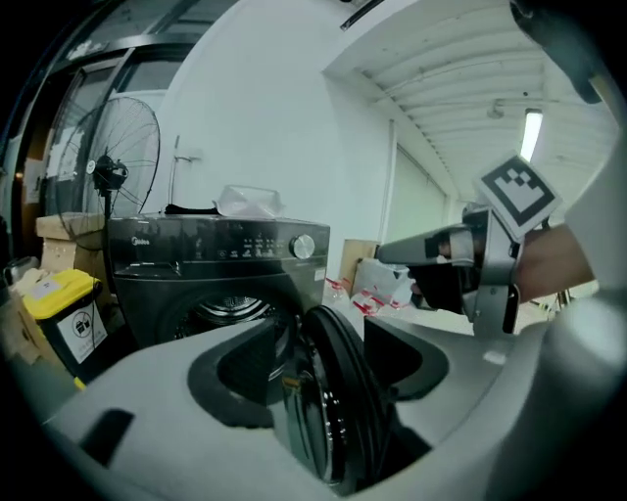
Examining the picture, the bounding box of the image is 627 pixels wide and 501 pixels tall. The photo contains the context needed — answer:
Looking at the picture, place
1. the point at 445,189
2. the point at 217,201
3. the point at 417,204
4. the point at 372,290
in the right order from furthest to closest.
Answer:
1. the point at 445,189
2. the point at 417,204
3. the point at 372,290
4. the point at 217,201

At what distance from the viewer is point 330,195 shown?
1274mm

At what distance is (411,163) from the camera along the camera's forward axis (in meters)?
2.172

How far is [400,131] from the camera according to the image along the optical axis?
160.5 centimetres

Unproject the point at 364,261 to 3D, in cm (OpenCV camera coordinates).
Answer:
(51.6, 14.6, 153.3)

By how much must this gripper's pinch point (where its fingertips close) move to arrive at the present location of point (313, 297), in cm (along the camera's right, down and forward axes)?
(-2.0, 10.8, 35.4)

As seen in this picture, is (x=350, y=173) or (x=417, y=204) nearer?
(x=350, y=173)

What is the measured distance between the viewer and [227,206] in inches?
13.03

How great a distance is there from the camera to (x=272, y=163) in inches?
37.89

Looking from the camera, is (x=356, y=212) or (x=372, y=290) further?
(x=356, y=212)

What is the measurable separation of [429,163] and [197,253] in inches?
141.87

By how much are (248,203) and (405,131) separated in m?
2.482

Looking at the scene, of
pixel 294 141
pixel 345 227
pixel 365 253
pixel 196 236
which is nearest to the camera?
pixel 196 236

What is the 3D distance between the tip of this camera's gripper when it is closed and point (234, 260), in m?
0.275

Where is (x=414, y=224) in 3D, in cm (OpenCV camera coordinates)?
(196.0, -47.4, 262.1)

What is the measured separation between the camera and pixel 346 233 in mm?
1473

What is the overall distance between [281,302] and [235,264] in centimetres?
17.8

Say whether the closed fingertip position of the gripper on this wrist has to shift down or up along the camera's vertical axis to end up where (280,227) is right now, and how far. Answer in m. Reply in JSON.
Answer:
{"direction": "up", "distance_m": 0.104}

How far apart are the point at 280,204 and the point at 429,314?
261.9cm

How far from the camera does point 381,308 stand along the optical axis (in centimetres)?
83.4

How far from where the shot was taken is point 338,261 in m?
1.503

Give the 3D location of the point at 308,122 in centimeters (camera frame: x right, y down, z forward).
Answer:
(-7.1, -103.4, 99.8)

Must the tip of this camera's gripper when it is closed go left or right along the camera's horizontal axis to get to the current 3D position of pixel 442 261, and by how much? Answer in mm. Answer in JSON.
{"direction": "right", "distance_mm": 113}

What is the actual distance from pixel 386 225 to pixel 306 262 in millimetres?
1656

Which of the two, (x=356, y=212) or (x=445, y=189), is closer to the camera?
(x=356, y=212)

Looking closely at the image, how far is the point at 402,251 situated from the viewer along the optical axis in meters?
0.152
